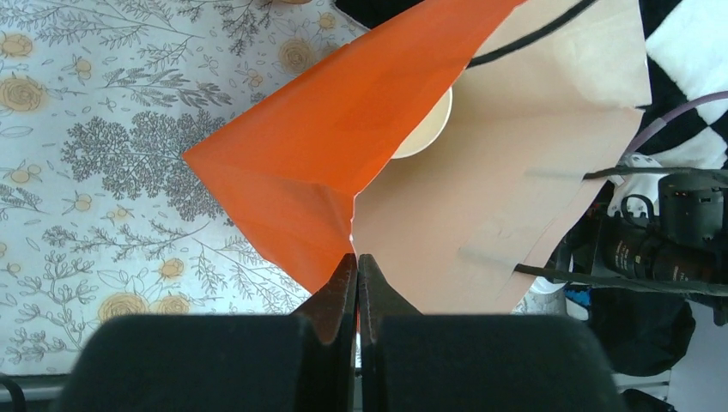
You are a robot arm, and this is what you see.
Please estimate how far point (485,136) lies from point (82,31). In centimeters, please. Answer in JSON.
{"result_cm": 36.4}

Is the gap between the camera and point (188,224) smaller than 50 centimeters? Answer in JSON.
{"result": true}

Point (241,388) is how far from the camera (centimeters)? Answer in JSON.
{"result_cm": 3.0}

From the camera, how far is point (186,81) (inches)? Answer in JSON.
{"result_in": 13.8}

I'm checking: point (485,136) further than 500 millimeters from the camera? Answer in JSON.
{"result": false}

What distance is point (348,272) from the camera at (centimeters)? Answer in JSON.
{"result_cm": 11.8}

